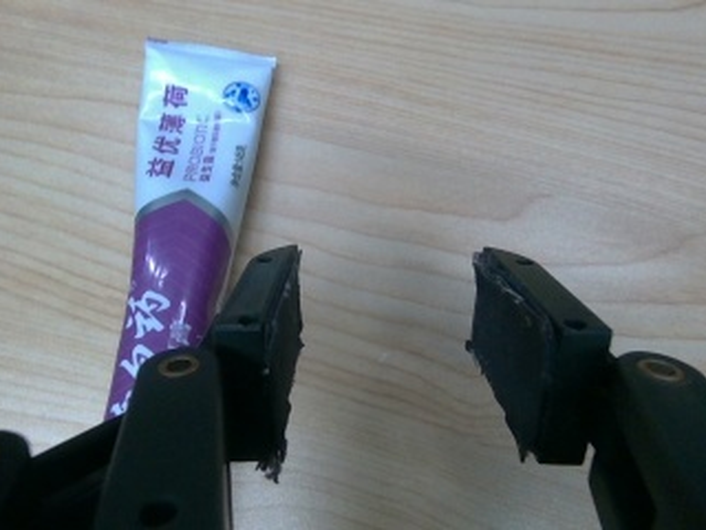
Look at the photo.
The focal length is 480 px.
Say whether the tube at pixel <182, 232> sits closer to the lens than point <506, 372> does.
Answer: No
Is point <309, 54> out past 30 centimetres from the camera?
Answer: No
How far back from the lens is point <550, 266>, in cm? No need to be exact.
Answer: About 16 centimetres from the camera.
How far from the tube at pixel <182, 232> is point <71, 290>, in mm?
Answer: Around 53 millimetres.
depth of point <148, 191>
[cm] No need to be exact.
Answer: I'd say 14 centimetres.
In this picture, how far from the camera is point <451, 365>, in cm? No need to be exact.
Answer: 15 centimetres, roughly.
